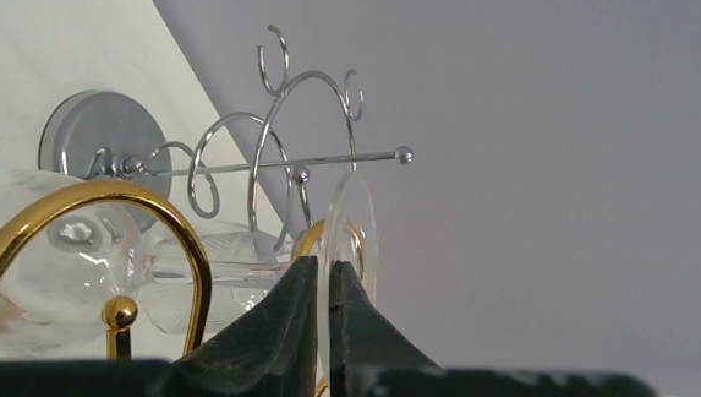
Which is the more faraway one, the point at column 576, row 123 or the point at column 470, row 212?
the point at column 470, row 212
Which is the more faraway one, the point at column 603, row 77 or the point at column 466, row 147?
the point at column 466, row 147
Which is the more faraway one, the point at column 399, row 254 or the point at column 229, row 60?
the point at column 399, row 254
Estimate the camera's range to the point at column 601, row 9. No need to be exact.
roughly 19 inches
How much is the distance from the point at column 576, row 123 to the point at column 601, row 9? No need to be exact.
roughly 5 inches
